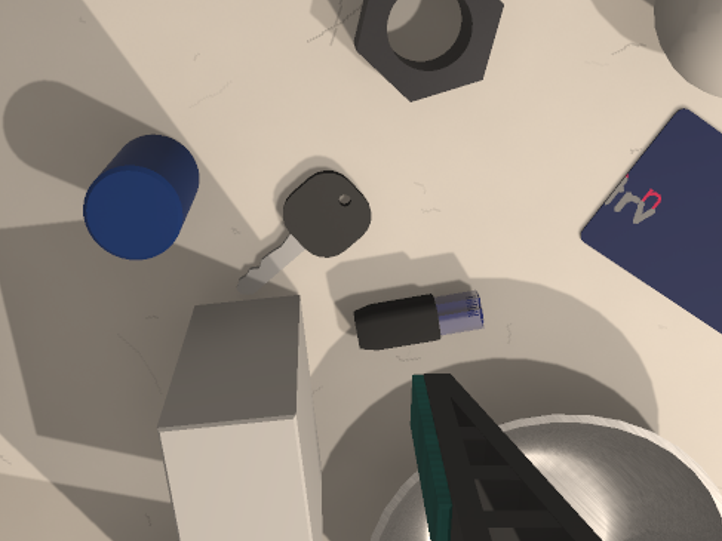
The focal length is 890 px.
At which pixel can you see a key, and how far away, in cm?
(315, 226), 29.6 cm

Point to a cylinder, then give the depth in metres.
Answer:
(141, 197), 0.250 metres

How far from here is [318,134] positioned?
28.9 cm

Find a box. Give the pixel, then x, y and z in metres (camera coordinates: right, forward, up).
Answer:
(245,457), at (-0.030, 0.235, -0.049)

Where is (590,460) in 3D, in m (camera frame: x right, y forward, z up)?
(0.084, 0.332, -0.069)

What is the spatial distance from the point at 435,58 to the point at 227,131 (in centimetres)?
7.0

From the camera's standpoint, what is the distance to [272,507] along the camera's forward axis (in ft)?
0.792

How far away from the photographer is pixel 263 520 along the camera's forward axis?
0.243m

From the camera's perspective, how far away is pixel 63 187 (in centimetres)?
29.1

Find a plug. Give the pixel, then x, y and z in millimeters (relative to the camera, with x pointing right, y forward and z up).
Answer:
(417, 319), at (19, 301, -16)

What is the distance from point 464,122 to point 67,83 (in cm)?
12.8

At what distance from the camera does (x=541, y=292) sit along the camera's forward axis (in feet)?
1.027

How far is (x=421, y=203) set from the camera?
0.981ft

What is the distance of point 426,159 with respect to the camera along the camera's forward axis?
11.56 inches

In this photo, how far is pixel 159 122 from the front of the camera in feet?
0.934

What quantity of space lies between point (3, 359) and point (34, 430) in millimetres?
30

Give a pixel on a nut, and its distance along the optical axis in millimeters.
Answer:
(469, 39), 262 millimeters

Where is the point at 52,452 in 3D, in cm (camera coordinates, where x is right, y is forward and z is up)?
(-11.4, 32.6, -6.7)
